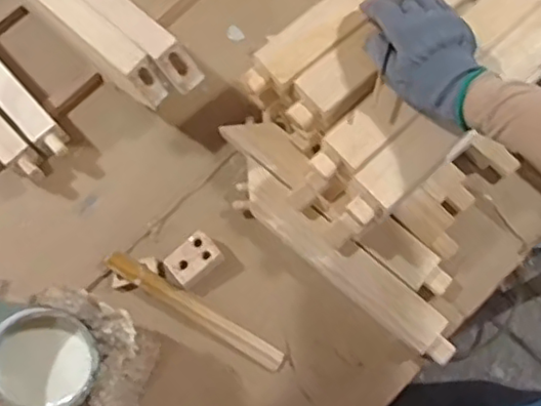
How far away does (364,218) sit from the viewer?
0.59 metres

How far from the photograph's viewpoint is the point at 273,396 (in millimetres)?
662

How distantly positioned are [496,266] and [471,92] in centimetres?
23.8

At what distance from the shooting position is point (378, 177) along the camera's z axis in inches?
23.19

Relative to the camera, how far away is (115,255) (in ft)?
2.28

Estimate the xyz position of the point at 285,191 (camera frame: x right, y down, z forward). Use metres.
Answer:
(0.016, -0.013, 0.683)

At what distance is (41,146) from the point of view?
68.0 cm

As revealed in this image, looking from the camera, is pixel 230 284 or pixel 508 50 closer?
pixel 508 50

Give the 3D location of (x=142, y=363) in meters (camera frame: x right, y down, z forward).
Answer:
(-0.126, 0.158, 0.630)

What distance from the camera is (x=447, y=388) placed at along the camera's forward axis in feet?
2.22

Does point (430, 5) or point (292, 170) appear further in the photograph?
point (292, 170)

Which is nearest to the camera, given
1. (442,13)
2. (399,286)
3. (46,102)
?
(442,13)

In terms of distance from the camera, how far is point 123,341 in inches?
21.96

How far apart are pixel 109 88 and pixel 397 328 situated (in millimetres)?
420

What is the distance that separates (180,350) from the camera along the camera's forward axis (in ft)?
2.22

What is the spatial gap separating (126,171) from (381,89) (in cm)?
30.1

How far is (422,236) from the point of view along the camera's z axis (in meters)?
0.67

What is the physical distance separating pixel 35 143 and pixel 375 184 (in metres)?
0.36

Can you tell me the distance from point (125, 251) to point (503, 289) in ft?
3.11

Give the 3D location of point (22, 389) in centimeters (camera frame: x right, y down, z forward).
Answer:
(-19.9, 14.9, 51.3)

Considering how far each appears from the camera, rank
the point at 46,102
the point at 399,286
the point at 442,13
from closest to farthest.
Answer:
1. the point at 442,13
2. the point at 399,286
3. the point at 46,102

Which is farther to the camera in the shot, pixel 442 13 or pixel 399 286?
pixel 399 286

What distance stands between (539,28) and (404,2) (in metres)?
0.14
